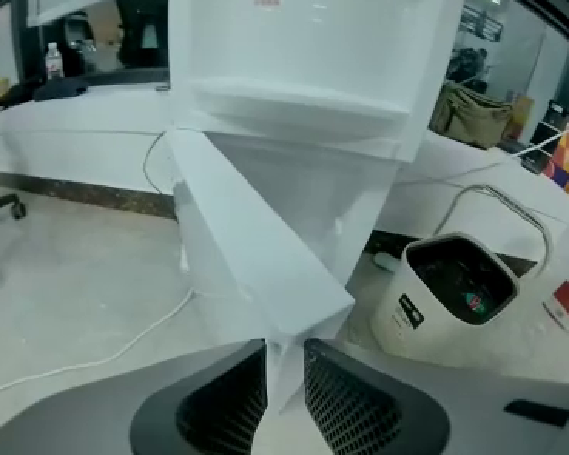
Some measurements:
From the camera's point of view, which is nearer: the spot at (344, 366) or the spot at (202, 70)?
the spot at (344, 366)
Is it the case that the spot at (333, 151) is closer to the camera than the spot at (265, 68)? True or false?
false
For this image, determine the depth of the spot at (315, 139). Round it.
approximately 25cm
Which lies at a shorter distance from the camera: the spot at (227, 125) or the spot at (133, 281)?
the spot at (227, 125)
